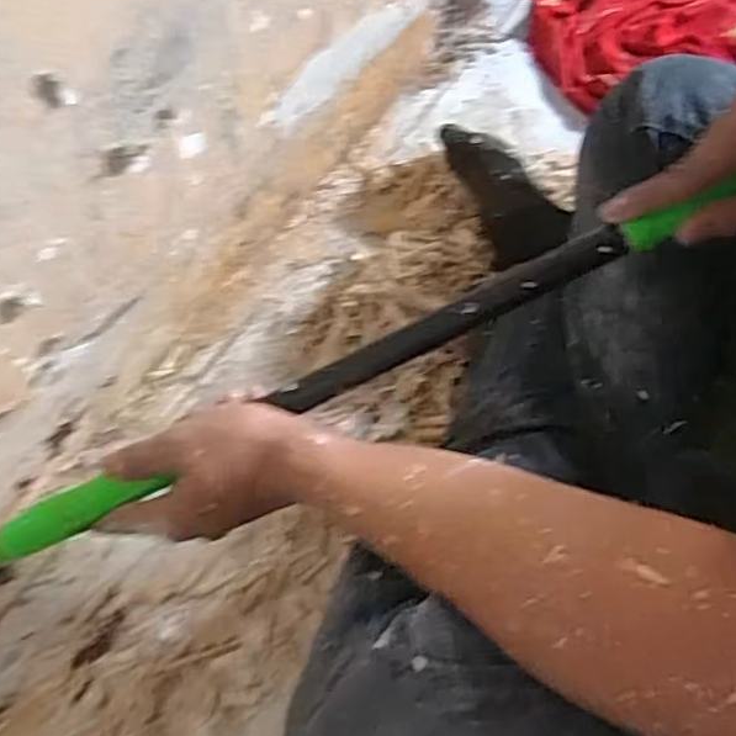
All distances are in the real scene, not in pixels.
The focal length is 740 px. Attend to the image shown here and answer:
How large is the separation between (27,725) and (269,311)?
360mm

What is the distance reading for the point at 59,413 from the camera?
59.3 centimetres

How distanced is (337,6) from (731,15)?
0.546 metres

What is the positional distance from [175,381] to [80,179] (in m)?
0.221

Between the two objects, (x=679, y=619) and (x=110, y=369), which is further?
(x=110, y=369)

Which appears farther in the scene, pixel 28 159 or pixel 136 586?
pixel 136 586

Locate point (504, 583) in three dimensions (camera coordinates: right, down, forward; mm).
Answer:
(62, 94, 341)

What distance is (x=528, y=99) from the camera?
0.855m

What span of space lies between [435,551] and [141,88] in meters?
0.366

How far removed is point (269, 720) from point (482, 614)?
247mm

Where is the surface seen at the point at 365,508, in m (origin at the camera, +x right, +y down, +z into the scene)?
(0.000, 0.071, 0.398)

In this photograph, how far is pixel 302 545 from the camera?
0.579 m

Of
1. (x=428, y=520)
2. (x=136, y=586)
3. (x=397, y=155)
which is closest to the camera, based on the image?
(x=428, y=520)

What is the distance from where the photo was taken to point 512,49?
0.908 metres

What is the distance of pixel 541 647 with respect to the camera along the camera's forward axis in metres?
0.326

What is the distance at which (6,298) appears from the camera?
49.5 centimetres

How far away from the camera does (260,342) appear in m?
0.685

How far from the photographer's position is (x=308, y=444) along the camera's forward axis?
428mm

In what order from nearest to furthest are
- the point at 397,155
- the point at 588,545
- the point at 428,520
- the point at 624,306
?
the point at 588,545 → the point at 428,520 → the point at 624,306 → the point at 397,155

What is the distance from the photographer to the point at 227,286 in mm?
713

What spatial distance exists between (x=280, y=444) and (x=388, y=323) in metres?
0.225

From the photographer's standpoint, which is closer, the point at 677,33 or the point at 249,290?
the point at 249,290

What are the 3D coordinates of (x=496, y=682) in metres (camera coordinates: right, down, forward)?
(0.056, 0.132, 0.334)
